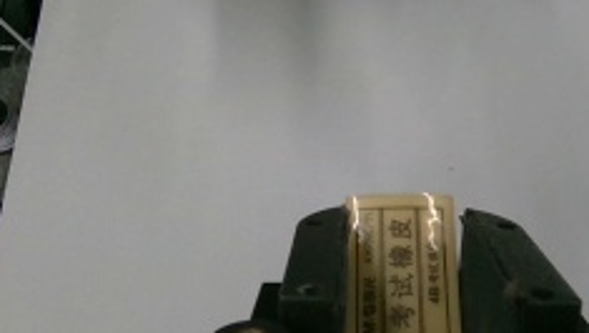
depth to the cream eraser at x=402, y=279: 8.4 centimetres.
pixel x=512, y=91 depth value: 19.2 centimetres.
pixel x=246, y=286-pixel x=156, y=96 closer to camera: Pixel x=246, y=286.
pixel x=570, y=63 camera depth: 19.4 centimetres.
depth of pixel x=86, y=319: 18.1 centimetres.
depth reading for pixel x=88, y=81: 23.2 centimetres.
pixel x=124, y=196 depth estimate: 20.1 centimetres.
